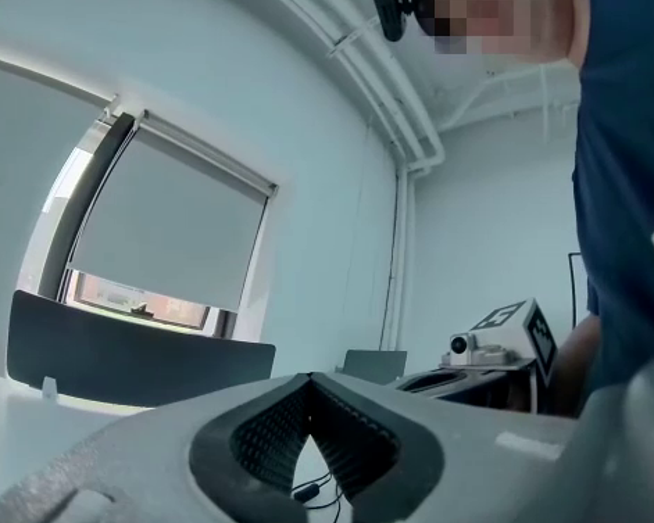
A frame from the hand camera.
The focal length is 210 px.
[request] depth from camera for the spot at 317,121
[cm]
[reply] 119.3 centimeters
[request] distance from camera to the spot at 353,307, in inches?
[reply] 49.7 inches
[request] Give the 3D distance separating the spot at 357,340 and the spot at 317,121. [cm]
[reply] 141.8 centimeters
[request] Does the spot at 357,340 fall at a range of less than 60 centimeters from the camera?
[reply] Nope
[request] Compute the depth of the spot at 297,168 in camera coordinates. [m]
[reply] 1.032 meters
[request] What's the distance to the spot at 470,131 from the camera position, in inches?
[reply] 76.6 inches
